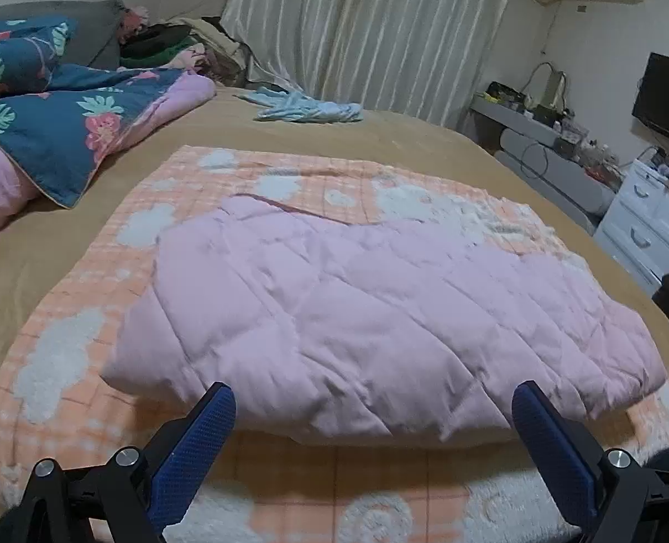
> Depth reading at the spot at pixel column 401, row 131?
about 136.4 centimeters
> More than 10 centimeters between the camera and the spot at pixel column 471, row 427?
yes
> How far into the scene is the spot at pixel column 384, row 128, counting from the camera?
about 135.3 centimeters
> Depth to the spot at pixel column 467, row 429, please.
about 22.2 centimeters
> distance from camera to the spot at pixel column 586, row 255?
about 71.7 centimeters
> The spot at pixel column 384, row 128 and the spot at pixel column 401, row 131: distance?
about 7.7 centimeters
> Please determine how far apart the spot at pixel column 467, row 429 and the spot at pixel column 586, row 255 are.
about 76.5 centimeters
